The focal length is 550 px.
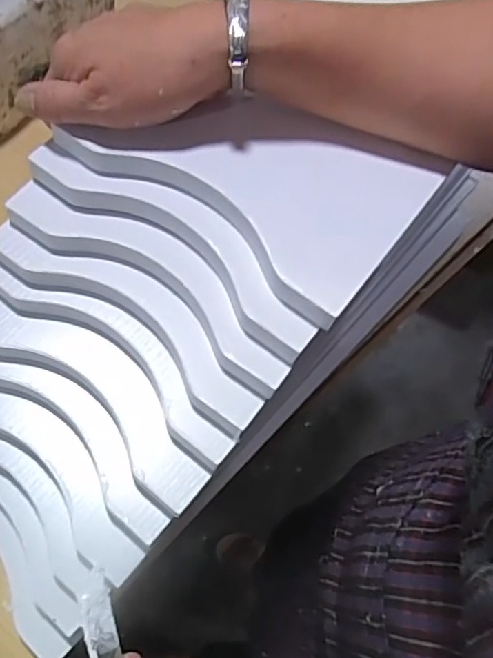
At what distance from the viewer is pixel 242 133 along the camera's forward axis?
32.7 centimetres

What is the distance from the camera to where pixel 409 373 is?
157.0 cm

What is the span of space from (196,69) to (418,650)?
325 millimetres

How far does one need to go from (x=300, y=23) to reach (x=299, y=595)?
510mm

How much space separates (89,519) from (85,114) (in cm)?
22.9

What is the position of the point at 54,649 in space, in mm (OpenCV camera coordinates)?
(-120, 201, 313)

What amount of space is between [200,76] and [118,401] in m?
0.183

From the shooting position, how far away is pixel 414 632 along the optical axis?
0.304 metres

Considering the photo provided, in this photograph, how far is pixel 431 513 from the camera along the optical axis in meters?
0.335

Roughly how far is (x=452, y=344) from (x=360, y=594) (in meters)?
1.346

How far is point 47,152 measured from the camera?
12.39 inches

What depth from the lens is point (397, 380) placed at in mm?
1561

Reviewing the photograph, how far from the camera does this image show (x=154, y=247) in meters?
0.324

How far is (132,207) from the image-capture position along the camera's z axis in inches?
12.56

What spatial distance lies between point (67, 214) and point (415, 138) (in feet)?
0.652

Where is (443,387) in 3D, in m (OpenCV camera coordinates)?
(0.514, 0.168, 1.566)

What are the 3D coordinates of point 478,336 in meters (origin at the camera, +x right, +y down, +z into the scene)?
(0.605, 0.030, 1.594)

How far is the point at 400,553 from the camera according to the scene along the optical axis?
33.1 centimetres
